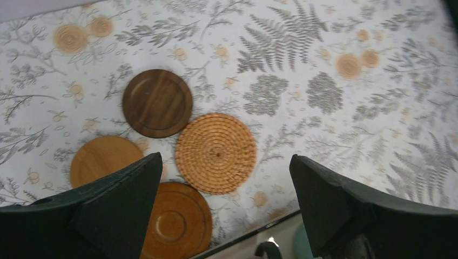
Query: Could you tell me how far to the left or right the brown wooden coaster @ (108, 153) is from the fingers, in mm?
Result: left by 148 millimeters
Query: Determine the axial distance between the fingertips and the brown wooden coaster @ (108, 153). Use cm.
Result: 8.2 centimeters
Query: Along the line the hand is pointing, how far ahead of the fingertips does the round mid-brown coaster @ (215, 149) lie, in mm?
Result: 98 millimeters
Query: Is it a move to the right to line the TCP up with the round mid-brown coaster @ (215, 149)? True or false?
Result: false
